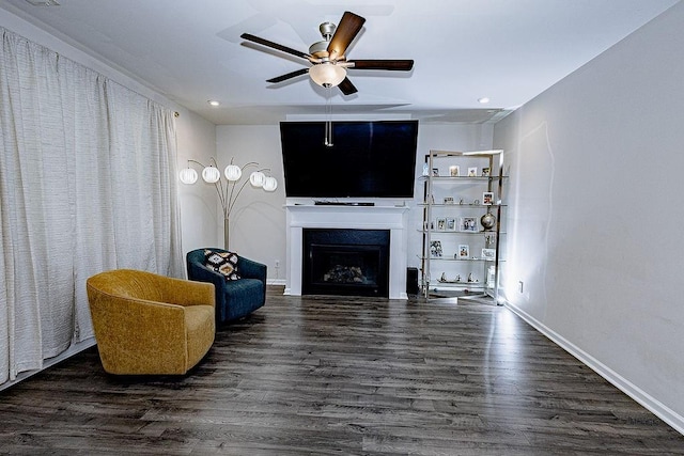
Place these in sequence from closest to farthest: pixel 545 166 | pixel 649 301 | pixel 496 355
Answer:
pixel 649 301, pixel 496 355, pixel 545 166

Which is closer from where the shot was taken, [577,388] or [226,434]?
[226,434]

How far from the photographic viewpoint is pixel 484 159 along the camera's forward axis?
17.7ft

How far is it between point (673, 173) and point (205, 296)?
151 inches

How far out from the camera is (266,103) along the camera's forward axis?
4.43m

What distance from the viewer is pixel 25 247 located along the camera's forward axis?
246 centimetres

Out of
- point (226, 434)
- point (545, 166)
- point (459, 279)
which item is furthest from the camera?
point (459, 279)

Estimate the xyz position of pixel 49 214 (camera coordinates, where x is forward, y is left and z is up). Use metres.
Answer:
(2.67, 2.41, 0.11)

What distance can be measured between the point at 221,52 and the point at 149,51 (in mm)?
682

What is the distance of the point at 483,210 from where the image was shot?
5.31 meters

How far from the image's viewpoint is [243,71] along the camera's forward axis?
3.38 metres

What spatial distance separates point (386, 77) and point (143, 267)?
348 centimetres

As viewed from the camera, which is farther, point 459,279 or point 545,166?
point 459,279

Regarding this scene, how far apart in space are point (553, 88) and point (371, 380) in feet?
12.1

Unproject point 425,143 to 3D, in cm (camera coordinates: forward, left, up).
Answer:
(544, -141, 142)

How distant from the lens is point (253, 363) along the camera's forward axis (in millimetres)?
2867

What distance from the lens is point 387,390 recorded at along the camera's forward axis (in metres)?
2.47

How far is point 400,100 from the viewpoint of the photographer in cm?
427

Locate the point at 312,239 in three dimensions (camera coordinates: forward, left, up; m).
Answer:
(5.16, 0.47, -0.19)

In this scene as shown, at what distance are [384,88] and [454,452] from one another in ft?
11.5

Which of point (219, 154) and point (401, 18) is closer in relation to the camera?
point (401, 18)

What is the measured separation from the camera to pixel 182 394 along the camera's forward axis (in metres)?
2.38

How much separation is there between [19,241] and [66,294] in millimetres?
630
